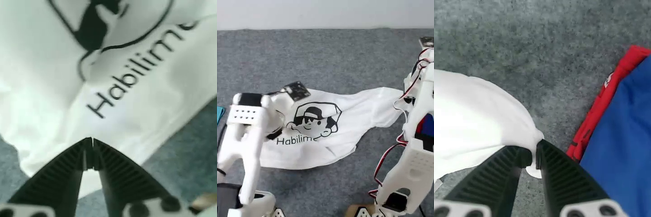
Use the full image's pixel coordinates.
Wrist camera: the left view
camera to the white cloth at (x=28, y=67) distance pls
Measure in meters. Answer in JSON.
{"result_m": 0.169}
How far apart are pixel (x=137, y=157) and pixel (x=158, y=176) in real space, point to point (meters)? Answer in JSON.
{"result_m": 0.031}
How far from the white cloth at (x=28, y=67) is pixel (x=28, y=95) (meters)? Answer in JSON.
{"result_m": 0.025}
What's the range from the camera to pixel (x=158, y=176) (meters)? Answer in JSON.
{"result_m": 0.206}
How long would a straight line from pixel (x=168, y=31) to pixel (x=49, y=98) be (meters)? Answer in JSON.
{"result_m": 0.113}
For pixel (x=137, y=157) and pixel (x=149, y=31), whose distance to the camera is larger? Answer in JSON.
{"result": "pixel (x=137, y=157)"}
